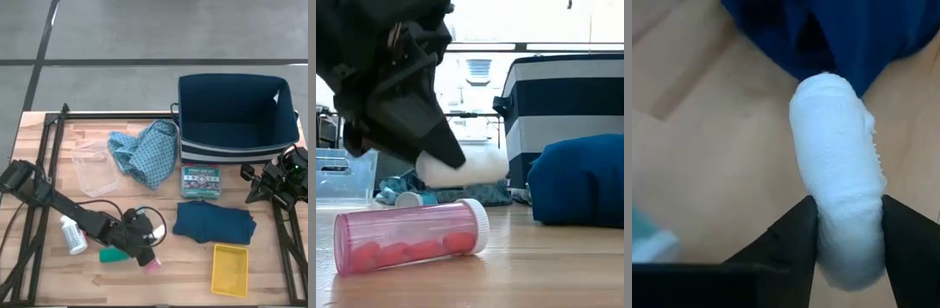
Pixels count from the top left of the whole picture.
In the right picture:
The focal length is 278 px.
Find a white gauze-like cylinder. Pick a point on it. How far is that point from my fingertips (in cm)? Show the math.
Where the fingertips would meet: at (849, 205), depth: about 11.0 cm
White gauze-like cylinder: at (835, 205), depth: about 9.6 cm
Forward = object depth - fingertip depth = 9.6 - 11.0 = -1.4 cm
Right of the fingertips: about -0.6 cm
Down from the fingertips: about -0.2 cm
Distance = sqrt(forward^2 + right^2 + down^2) = sqrt((-1.4)^2 + (-0.6)^2 + (-0.2)^2) = 1.5 cm
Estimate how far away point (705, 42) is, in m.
0.175
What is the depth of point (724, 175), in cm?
14.7
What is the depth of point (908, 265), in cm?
7.6
